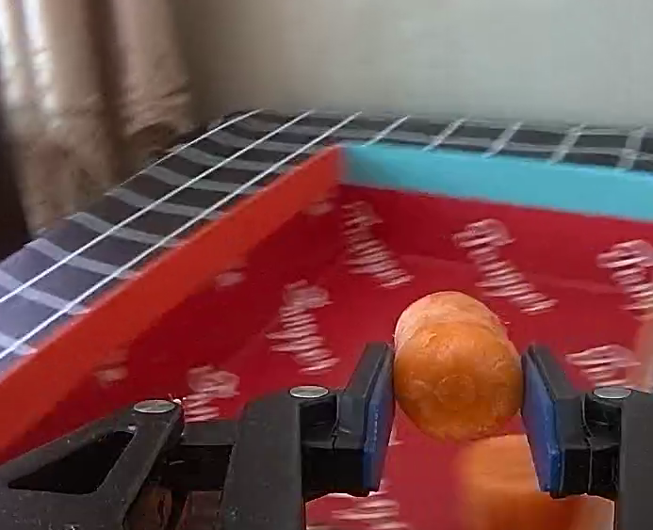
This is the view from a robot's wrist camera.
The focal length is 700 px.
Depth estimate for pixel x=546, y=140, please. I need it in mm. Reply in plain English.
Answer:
The estimated depth of pixel x=546, y=140 from the camera is 465 mm.
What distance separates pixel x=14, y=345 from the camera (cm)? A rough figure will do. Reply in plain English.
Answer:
The depth of pixel x=14, y=345 is 32 cm.
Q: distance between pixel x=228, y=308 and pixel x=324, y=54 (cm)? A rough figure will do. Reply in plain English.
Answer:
Straight-line distance, pixel x=228, y=308 to pixel x=324, y=54: 37 cm.
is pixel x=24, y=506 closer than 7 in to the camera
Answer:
yes
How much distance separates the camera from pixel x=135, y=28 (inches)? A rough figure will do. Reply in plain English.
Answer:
The distance between the lens and pixel x=135, y=28 is 23 in.
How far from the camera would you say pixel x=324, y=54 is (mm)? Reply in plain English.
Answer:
From the viewpoint of this photo, pixel x=324, y=54 is 595 mm away.
